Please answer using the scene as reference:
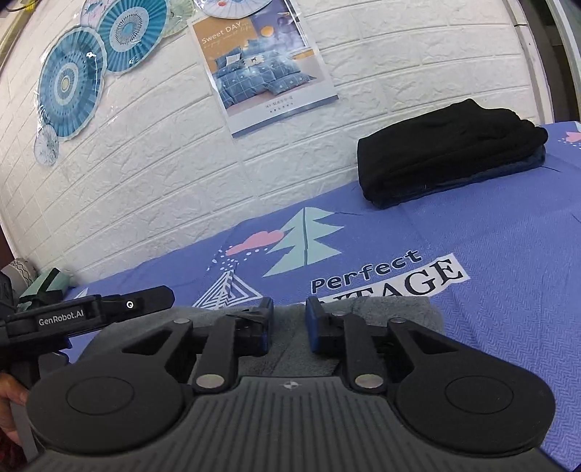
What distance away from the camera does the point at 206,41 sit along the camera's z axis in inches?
14.53

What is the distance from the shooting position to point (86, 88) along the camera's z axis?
0.400 metres

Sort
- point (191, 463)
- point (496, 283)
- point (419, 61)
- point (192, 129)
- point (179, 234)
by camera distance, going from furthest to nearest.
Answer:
point (179, 234)
point (192, 129)
point (419, 61)
point (496, 283)
point (191, 463)

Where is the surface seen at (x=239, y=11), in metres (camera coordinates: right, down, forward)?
(-0.099, -0.403, 0.342)

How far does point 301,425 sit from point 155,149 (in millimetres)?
542

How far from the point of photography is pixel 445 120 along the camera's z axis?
1.135ft

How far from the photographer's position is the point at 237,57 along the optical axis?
1.253 ft

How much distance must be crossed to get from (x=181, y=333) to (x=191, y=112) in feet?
1.518

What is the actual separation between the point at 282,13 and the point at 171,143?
314mm

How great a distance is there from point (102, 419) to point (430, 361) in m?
0.079

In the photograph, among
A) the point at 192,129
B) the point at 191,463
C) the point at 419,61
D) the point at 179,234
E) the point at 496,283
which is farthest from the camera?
the point at 179,234

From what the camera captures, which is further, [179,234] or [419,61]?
[179,234]

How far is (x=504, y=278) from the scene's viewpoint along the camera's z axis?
171mm

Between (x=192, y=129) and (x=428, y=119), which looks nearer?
(x=428, y=119)

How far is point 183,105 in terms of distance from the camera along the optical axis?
0.422 meters

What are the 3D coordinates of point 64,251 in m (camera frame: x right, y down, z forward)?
(-0.693, 0.032, 0.593)

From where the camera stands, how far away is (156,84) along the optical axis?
1.330ft

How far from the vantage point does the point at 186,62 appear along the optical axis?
387mm

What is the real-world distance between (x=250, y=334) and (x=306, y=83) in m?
0.423

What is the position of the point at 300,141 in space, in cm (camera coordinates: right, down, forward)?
(0.7, -16.8, 43.8)

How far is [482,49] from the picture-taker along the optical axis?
32.0cm

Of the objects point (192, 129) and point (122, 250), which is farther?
point (122, 250)

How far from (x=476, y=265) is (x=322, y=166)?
315mm
